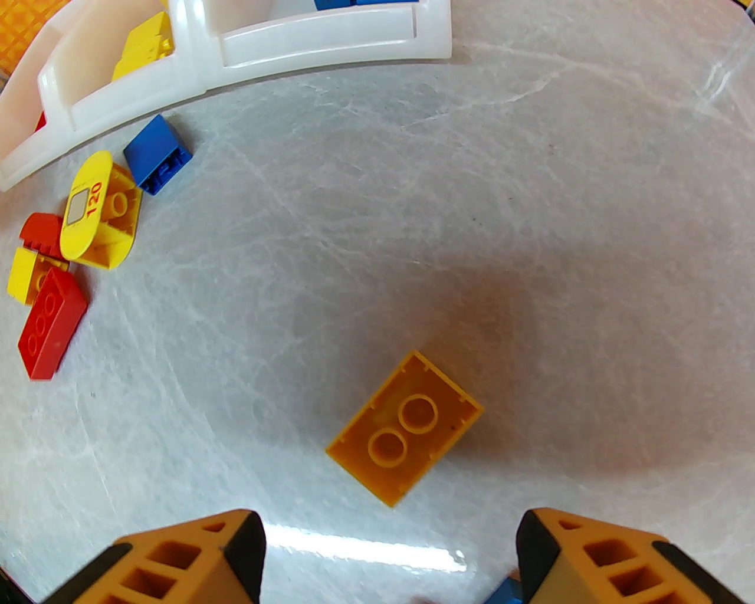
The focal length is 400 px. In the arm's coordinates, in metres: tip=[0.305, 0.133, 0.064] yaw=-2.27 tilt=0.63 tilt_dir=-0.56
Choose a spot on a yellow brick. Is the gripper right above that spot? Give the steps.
Yellow brick: pixel (406, 429)
Where the gripper would land: (399, 483)
Error right in the image ≈ 0.002 m
Error up in the image ≈ 0.019 m
Image right, in the arm's axes = (cos(yaw), sin(yaw)) = (cos(-2.27), sin(-2.27)) = (-0.644, -0.765)
Image up, in the arm's axes = (-sin(yaw), cos(yaw)) = (0.765, -0.644)
Move = error right * image right + error up * image up = 0.002 * (-0.644, -0.765) + 0.019 * (0.765, -0.644) = (0.013, -0.014) m
Target = tip + move = (0.305, 0.133) + (0.013, -0.014) = (0.318, 0.119) m
Length of the move = sqrt(0.013^2 + (-0.014)^2) = 0.019 m
Lined up (within 0.02 m)? 0.019 < 0.02, so yes
